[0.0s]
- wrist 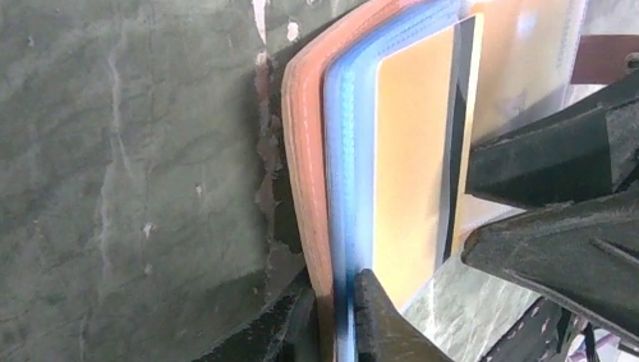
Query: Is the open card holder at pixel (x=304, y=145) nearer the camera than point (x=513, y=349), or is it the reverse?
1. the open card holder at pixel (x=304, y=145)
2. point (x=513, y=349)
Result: 1
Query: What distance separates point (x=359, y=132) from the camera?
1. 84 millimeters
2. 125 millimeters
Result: 2
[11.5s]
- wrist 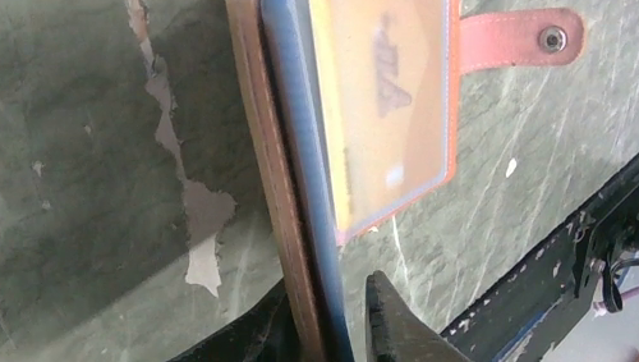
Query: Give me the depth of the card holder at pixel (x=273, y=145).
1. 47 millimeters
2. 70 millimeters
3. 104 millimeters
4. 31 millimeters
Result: 3
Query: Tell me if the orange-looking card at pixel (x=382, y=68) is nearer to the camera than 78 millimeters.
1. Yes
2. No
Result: 2
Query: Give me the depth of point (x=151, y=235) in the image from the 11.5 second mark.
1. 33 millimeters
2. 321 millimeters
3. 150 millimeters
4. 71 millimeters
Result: 3
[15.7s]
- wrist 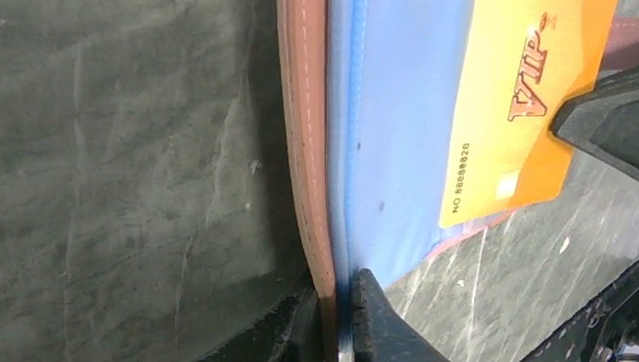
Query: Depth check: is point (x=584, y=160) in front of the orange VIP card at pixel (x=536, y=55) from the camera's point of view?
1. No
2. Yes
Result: 1
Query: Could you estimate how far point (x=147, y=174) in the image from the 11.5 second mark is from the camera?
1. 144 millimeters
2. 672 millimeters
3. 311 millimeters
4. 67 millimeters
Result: 1
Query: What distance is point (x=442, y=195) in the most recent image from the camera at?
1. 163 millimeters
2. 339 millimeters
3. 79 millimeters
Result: 1
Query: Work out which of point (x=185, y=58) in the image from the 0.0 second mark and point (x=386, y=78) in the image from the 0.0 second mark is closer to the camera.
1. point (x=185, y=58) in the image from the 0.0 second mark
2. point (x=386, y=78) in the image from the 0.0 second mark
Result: 1
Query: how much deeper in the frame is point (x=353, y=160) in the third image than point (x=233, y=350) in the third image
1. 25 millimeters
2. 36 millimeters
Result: 2
